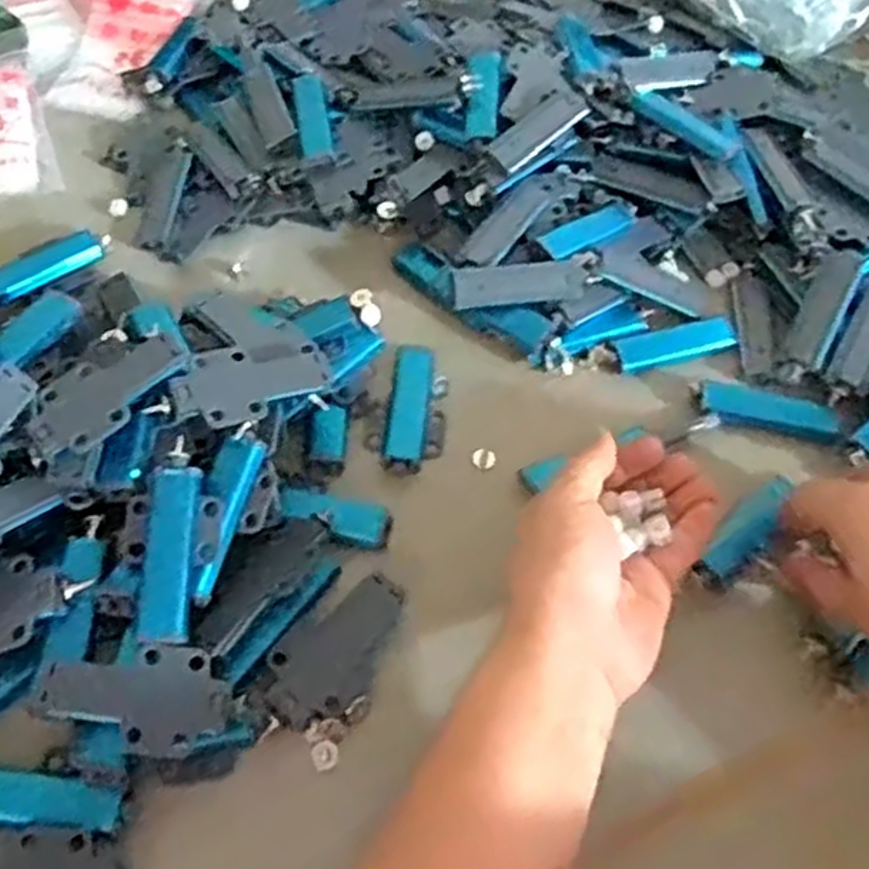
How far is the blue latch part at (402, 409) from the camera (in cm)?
49.7
